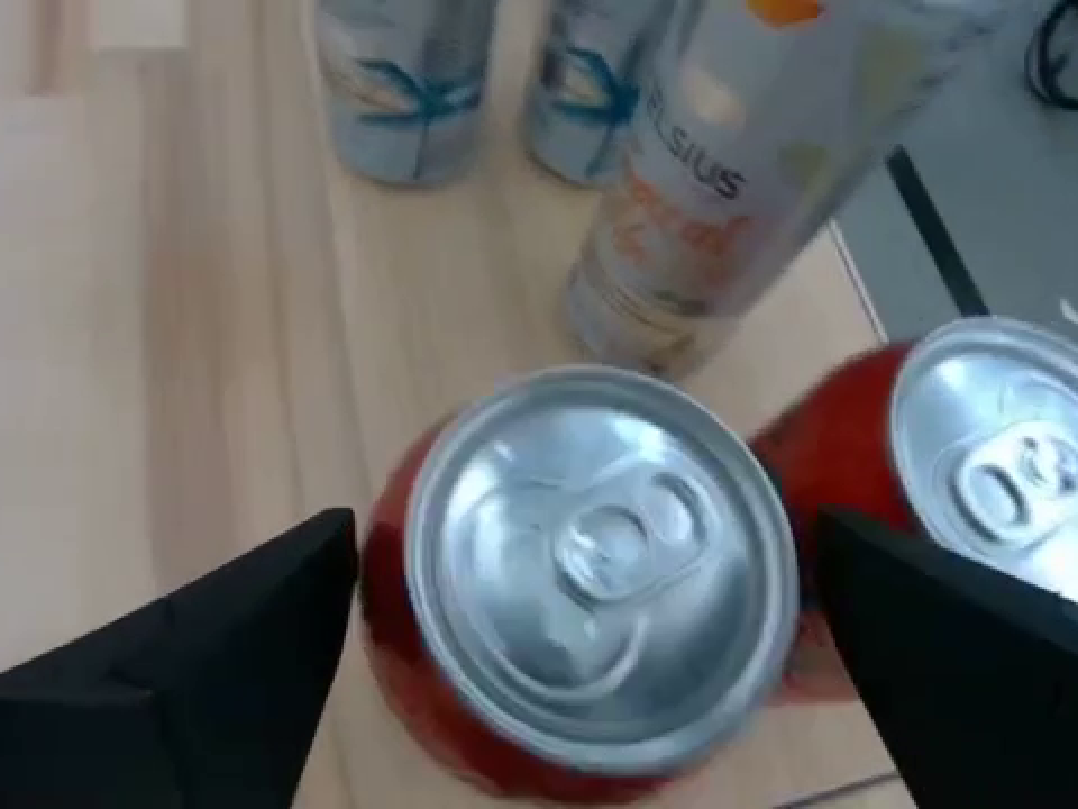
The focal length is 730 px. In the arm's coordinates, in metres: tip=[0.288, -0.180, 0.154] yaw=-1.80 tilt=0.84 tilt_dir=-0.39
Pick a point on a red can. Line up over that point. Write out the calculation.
Red can: at (585, 571)
Spot straight below the gripper: (595, 533)
Gap right in the image ≈ -0.005 m
Gap up in the image ≈ -0.009 m
Image right, in the arm's axes = (cos(yaw), sin(yaw)) = (cos(-1.80), sin(-1.80)) = (-0.227, -0.974)
Image up, in the arm's axes = (-sin(yaw), cos(yaw)) = (0.974, -0.227)
Move = gap right × image right + gap up × image up = -0.005 × (-0.227, -0.974) + (-0.009) × (0.974, -0.227) = (-0.008, 0.007) m
Goal = tip + move = (0.288, -0.180) + (-0.008, 0.007) = (0.280, -0.173) m
Length of the move = √((-0.008)² + 0.007²) = 0.011 m
Lined up to begin with (within 0.02 m)? 0.011 < 0.02, so yes
